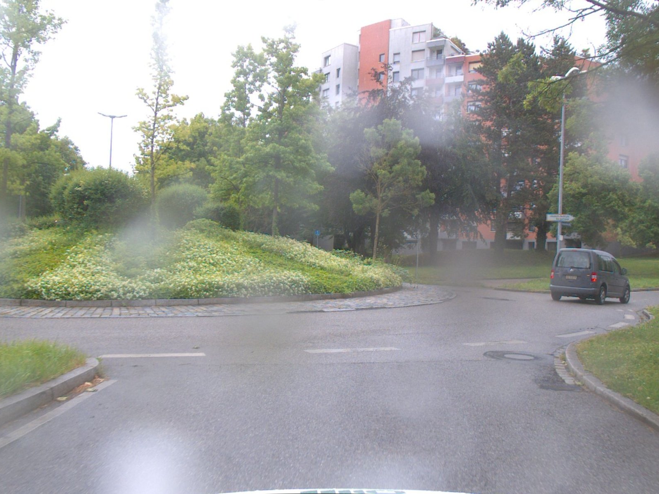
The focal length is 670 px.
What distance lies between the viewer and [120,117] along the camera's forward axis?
45.0 meters

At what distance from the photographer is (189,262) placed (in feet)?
60.7

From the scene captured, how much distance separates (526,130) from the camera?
5547 centimetres

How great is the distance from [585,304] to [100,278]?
48.1 feet

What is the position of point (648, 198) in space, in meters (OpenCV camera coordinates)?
(23.45, -3.41, 49.26)

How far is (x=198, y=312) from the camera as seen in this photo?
1441 cm

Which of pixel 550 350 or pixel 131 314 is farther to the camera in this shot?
pixel 131 314

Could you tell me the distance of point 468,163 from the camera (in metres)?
56.8

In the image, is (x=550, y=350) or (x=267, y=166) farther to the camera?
(x=267, y=166)

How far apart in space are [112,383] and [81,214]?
16.4m

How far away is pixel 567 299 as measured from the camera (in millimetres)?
23501

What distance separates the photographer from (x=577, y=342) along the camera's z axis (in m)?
11.0

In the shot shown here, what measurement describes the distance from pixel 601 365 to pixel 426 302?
33.0 feet

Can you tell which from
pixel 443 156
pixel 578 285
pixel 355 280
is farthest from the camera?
pixel 443 156

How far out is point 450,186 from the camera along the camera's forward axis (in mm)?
57001

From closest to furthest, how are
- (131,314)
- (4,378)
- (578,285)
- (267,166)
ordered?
(4,378)
(131,314)
(578,285)
(267,166)

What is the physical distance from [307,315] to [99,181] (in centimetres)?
1046

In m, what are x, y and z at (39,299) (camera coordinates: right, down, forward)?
(-6.66, 1.15, 15.17)

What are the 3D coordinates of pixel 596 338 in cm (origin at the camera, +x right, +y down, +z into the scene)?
(451, 147, 1131)

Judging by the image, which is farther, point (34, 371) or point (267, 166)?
point (267, 166)

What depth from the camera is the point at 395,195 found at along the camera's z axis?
140ft

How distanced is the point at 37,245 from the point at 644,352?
16572mm

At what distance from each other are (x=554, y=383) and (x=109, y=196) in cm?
1708
